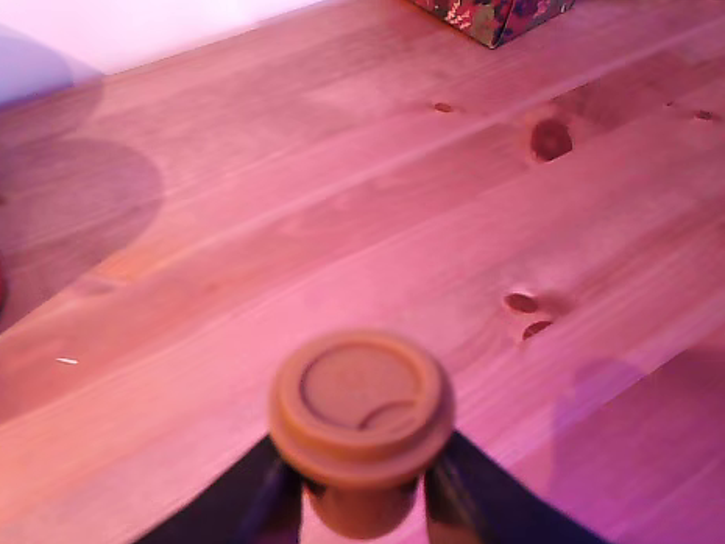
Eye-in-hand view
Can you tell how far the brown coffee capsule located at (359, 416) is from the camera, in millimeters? 100 mm
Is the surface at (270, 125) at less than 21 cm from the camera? No
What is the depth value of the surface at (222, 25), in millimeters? 516 mm
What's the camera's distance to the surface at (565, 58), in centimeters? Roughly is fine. 52 cm
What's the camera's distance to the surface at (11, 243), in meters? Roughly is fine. 0.38 m
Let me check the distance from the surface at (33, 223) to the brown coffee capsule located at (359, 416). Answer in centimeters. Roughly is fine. 35 cm
